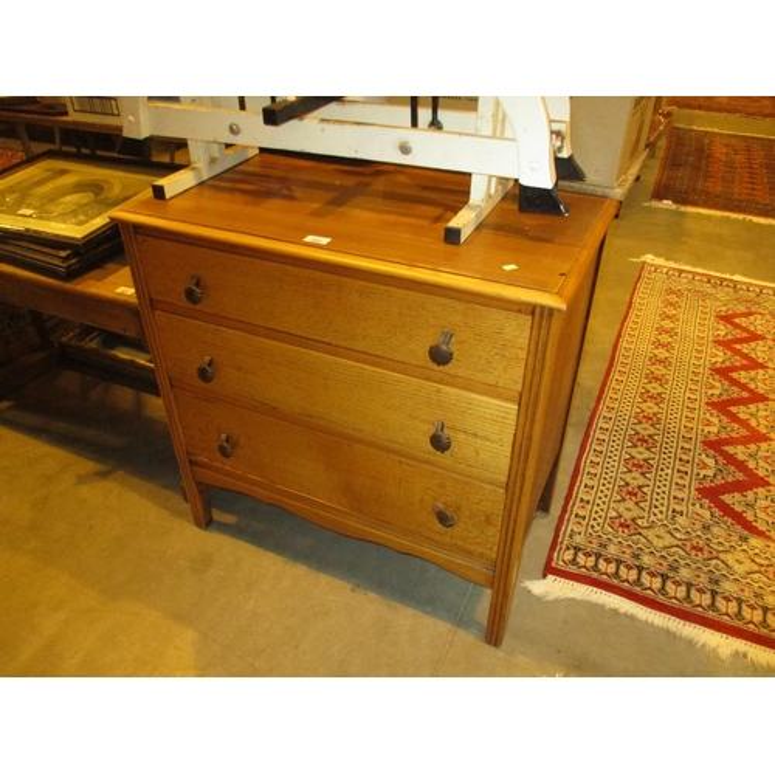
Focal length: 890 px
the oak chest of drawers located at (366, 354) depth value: 1.42 m.
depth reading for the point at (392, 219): 1.43 m.
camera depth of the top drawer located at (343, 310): 1.39 m.
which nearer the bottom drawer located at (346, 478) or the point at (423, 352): The point at (423, 352).
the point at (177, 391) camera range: 1.69 m.
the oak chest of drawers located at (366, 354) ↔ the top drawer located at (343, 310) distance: 0.08 m.
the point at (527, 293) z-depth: 1.23 m.
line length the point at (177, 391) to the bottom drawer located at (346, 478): 0.37 m.
